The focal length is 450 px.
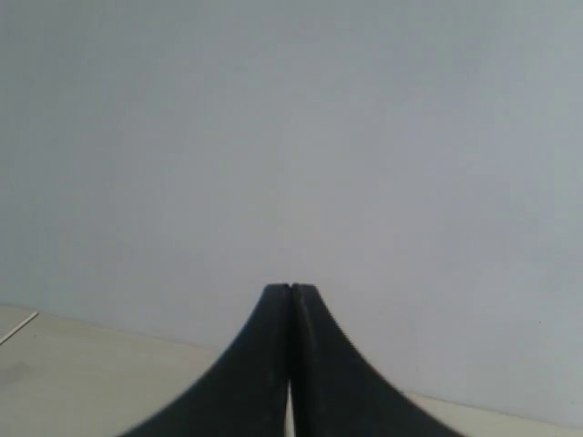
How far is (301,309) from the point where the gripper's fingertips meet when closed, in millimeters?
21

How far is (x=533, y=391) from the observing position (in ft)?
2.283

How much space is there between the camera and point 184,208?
0.644 m

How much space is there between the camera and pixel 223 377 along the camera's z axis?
0.074m

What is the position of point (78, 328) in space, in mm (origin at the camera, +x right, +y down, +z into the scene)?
(-324, 200, 696)

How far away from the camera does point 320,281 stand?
2.179ft

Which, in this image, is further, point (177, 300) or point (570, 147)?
point (177, 300)

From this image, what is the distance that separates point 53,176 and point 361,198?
43.6cm

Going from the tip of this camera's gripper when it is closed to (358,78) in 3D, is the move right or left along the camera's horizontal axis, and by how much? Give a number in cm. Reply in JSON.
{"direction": "right", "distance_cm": 8.6}

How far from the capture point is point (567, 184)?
597mm

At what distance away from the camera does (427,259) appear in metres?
0.642

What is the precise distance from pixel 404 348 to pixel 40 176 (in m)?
0.591

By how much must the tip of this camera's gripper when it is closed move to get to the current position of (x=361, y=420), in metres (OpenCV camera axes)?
(0.008, -0.001, -0.057)

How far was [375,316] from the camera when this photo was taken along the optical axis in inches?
26.59

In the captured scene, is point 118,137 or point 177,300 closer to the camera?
point 118,137

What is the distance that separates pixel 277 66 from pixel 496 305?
0.460 meters

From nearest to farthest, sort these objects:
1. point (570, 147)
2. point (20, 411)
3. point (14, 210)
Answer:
point (20, 411) → point (570, 147) → point (14, 210)

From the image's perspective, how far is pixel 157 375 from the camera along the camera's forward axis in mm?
626

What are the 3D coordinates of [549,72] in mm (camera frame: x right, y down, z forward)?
(318, -154, 554)

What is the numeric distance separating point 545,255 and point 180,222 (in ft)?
1.691

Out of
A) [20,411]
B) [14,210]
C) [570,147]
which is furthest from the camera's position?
[14,210]

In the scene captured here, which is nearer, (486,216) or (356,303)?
(486,216)

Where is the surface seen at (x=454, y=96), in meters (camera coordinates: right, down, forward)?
(0.208, -0.128, 0.570)

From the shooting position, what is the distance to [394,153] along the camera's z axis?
599 mm

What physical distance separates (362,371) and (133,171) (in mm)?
605

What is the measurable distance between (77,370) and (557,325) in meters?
0.678

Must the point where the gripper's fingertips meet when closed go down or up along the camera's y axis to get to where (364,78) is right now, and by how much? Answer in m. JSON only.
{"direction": "up", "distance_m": 0.184}
